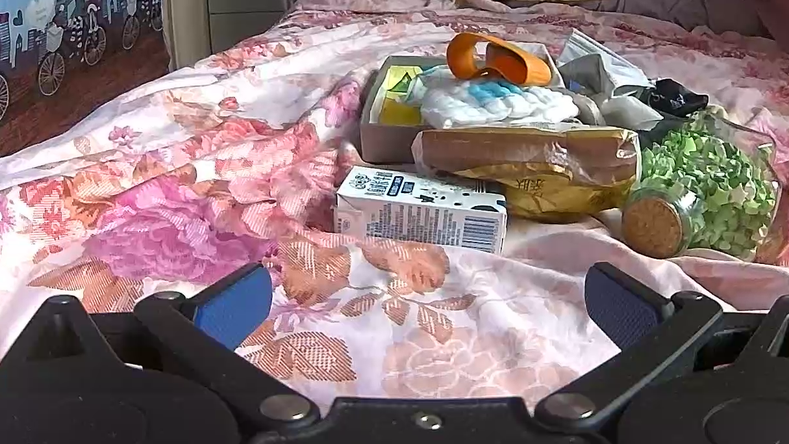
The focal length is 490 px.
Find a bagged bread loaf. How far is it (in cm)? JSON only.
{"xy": [527, 151], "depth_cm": 33.5}
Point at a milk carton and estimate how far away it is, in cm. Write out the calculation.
Position in the image: (420, 212)
Edges: (338, 197), (506, 219)
Size in pixels = √((506 - 338)² + (219 - 197)²) = 169 px
Actual size ≈ 11.2 cm
Depth = focal length · actual size / size in pixels = 490 · 11.2 / 169 = 32.5 cm
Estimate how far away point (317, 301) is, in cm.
24.9
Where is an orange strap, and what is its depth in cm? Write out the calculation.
Position in the image: (498, 60)
Edges: (446, 53), (549, 65)
Size in pixels = √((549 - 446)² + (65 - 53)²) = 104 px
Actual size ≈ 10.1 cm
Depth = focal length · actual size / size in pixels = 490 · 10.1 / 104 = 47.6 cm
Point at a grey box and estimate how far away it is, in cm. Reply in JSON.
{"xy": [388, 138], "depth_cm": 43.2}
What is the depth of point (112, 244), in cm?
25.1
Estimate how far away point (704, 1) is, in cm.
118.2
